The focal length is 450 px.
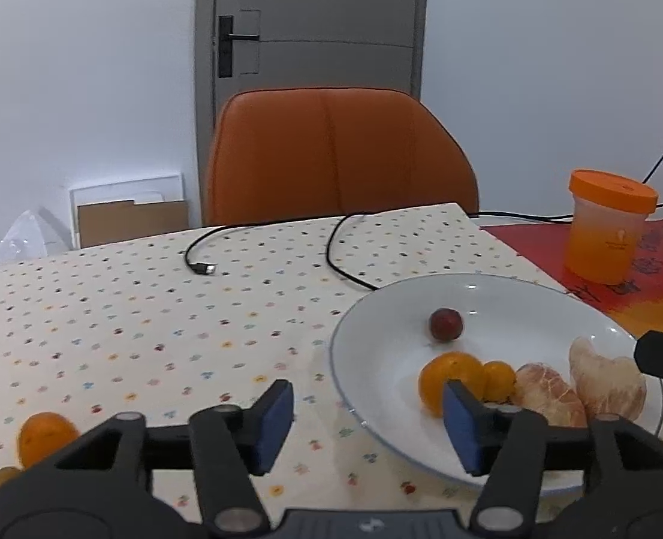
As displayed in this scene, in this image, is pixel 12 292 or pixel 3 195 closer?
pixel 12 292

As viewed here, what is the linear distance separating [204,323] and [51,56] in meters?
1.536

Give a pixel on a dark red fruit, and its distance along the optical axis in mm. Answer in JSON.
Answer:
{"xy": [445, 325], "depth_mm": 293}

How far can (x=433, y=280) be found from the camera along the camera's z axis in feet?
1.058

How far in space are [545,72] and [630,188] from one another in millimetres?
796

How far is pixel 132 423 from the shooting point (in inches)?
3.48

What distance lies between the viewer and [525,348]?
0.293 meters

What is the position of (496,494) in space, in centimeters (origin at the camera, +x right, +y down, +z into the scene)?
(2.6, 3.7, 6.3)

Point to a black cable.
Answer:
(328, 255)

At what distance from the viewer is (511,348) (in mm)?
294

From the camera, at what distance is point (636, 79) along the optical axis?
0.716 metres

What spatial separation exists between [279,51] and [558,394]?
5.127 feet

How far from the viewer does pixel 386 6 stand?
4.923 feet

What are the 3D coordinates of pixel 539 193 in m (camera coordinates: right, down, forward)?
(0.563, -0.211, 1.111)

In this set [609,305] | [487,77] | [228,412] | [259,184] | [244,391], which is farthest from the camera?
[487,77]

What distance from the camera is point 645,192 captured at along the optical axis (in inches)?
14.50

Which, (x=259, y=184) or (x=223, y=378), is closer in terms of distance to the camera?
(x=223, y=378)

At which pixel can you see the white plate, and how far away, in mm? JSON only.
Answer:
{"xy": [342, 363], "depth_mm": 241}

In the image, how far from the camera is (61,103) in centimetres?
133.4

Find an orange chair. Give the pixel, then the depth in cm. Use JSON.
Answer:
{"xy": [339, 153], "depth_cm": 71.7}

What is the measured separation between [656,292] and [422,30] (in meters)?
1.529
